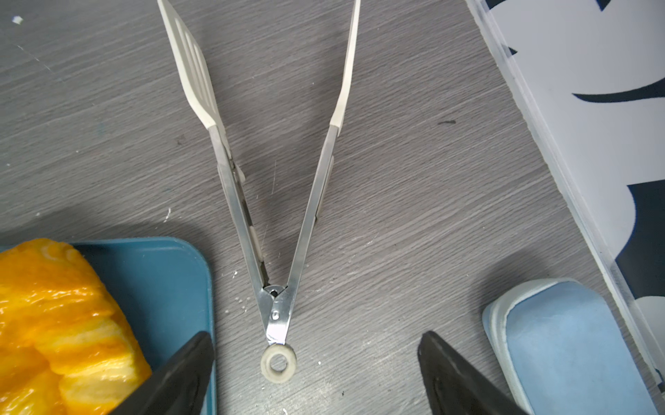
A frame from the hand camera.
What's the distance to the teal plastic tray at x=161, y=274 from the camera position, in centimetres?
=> 18.3 centimetres
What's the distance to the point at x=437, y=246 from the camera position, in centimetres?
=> 20.1 centimetres
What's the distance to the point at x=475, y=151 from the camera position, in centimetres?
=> 21.4 centimetres
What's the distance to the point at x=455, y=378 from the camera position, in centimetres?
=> 7.4 centimetres
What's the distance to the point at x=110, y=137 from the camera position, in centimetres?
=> 19.7 centimetres
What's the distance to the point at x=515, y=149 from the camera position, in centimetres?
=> 21.7 centimetres
